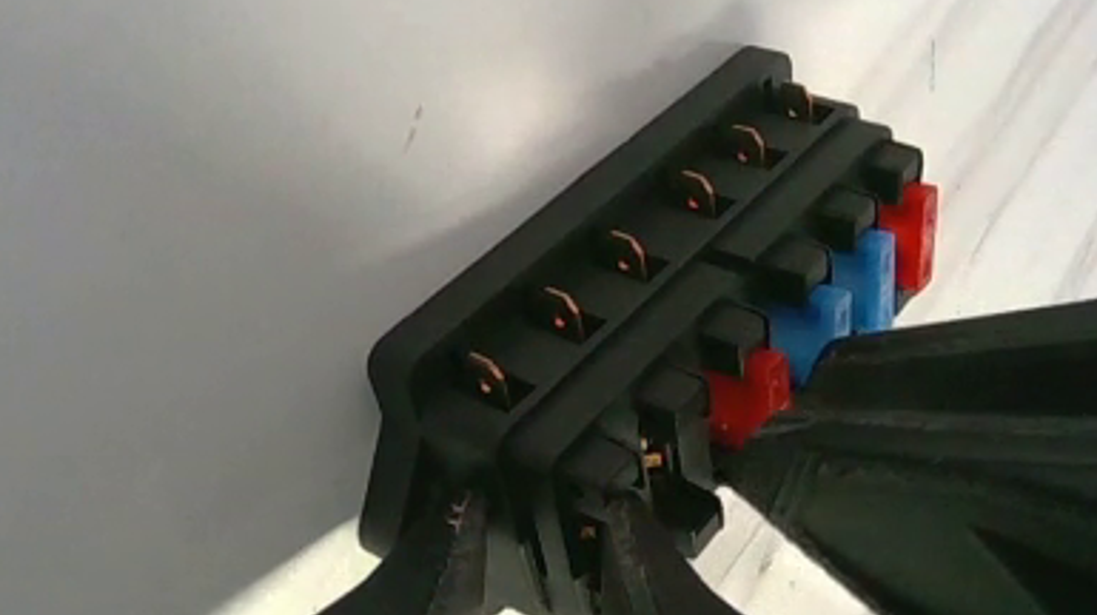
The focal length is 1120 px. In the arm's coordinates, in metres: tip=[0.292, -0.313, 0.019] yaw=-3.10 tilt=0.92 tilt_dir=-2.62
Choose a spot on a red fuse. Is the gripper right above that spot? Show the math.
Red fuse: at (910, 220)
Spot straight below the gripper: (494, 503)
Offset right in the picture ≈ 0.081 m
Offset up in the picture ≈ 0.021 m
Picture right, in the arm's axes = (cos(yaw), sin(yaw)) = (cos(-3.10), sin(-3.10)) = (-0.999, -0.042)
Picture up, in the arm's axes = (-sin(yaw), cos(yaw)) = (0.042, -0.999)
Move = offset right × picture right + offset up × picture up = 0.081 × (-0.999, -0.042) + 0.021 × (0.042, -0.999) = (-0.080, -0.024) m
Target = tip + move = (0.292, -0.313) + (-0.080, -0.024) = (0.212, -0.337) m
Distance to move = √((-0.080)² + (-0.024)²) = 0.084 m
Lined up (within 0.02 m)? 0.084 ≥ 0.02, so no
